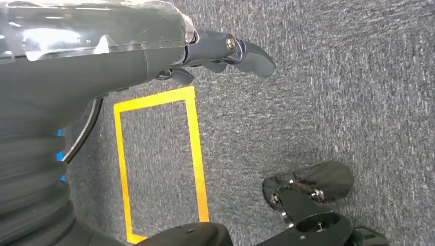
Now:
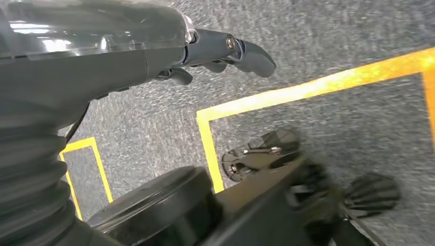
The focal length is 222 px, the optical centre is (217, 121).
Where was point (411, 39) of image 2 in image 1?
out of view
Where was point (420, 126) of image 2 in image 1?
out of view
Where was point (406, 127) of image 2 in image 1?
out of view
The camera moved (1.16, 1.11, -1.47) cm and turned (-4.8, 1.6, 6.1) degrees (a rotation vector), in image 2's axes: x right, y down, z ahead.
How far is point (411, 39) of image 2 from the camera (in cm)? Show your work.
Match in image 1: out of view, so can't triangulate
Depth ≈ 16.8 cm
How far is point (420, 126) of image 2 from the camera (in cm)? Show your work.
Match in image 1: out of view, so can't triangulate
Depth ≈ 17.2 cm
